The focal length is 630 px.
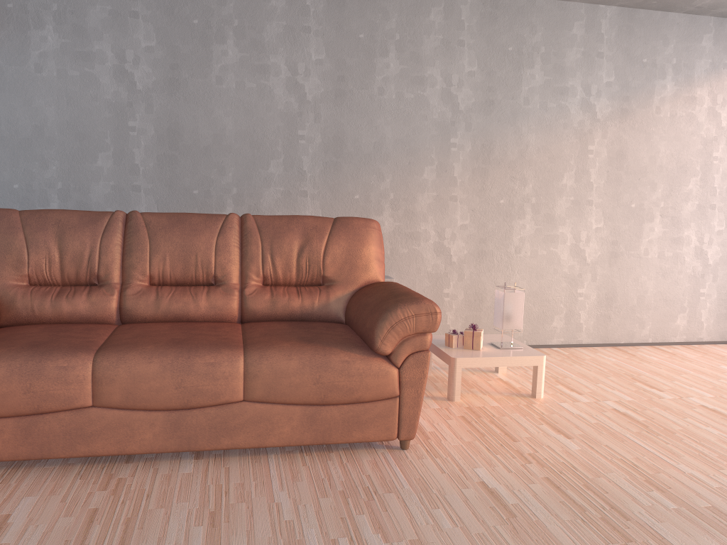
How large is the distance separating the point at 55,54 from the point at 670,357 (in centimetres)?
453

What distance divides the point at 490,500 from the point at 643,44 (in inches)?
146

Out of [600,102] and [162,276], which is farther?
[600,102]

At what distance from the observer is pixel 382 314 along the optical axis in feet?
8.54

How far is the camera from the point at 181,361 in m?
2.42

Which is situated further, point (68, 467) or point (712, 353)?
point (712, 353)

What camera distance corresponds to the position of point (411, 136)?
4.28m

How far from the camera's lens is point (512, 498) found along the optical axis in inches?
89.7

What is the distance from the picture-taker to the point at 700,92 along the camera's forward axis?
470 centimetres

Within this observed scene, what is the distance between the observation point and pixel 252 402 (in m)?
2.51

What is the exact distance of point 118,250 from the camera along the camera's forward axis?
9.90 ft

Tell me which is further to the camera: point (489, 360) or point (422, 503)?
point (489, 360)

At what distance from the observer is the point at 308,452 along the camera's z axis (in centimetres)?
263

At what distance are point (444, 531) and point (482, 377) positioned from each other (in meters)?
1.87

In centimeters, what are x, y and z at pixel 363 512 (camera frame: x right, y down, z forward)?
(0, 82, 215)

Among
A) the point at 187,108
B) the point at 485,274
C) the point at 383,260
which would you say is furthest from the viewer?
the point at 485,274

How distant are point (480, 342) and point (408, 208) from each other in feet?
4.02

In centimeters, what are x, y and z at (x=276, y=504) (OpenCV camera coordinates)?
(-30, 80, 218)

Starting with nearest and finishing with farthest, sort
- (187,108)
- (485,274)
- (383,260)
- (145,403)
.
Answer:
(145,403) < (383,260) < (187,108) < (485,274)

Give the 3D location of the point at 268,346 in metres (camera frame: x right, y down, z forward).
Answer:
(-0.39, 0.30, 2.56)

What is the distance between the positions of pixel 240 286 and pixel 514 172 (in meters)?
2.29

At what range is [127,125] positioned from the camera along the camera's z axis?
3.90 metres

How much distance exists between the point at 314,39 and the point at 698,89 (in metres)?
2.89
